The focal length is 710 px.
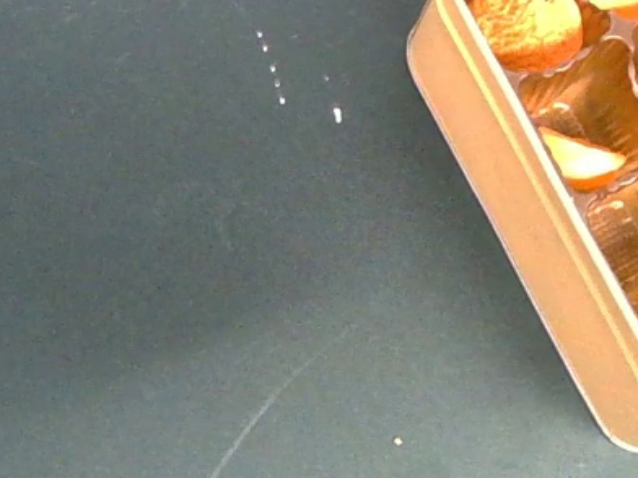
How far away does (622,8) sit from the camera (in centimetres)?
23.0

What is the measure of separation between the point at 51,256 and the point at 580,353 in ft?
0.585

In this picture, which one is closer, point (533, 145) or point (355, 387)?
point (533, 145)

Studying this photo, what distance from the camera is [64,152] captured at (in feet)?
0.808

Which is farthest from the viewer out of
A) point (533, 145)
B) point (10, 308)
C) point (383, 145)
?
point (383, 145)

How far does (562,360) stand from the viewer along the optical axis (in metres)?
0.247

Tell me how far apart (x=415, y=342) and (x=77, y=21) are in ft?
0.536

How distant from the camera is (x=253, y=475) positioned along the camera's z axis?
23.2 cm

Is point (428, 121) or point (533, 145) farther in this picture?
point (428, 121)

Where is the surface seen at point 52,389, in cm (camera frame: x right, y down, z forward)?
(-8.3, 4.7, 23.3)

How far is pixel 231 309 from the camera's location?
0.792ft

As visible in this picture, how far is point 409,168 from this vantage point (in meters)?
0.255

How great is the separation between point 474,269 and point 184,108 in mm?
117

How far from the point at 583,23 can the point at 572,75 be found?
0.061 ft

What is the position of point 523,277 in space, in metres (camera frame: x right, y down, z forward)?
(0.073, 0.014, 0.248)

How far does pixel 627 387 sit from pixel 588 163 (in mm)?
71

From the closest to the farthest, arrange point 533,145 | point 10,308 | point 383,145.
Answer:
point 533,145, point 10,308, point 383,145

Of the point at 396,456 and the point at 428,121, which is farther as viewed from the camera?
the point at 428,121

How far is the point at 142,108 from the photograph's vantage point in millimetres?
251

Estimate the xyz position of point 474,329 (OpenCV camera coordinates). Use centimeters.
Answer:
(5.5, 3.2, 24.7)

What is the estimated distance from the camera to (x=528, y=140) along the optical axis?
0.203m

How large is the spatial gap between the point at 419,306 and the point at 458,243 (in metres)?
0.027

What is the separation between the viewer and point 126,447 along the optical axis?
0.231 metres
